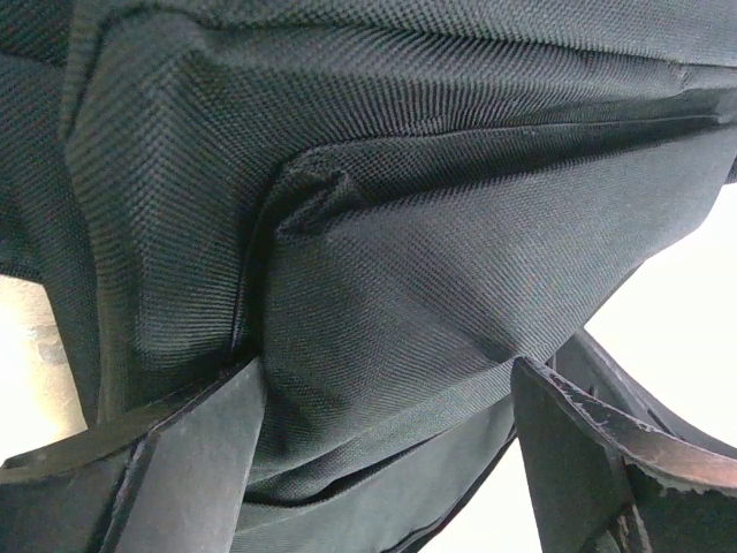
what depth is the spot at (x=280, y=53) at -> 86 mm
What distance separates the spot at (x=720, y=104) from the camera? -> 178 mm
what is distance between the spot at (x=720, y=104) and the spot at (x=280, y=53) -> 178 mm
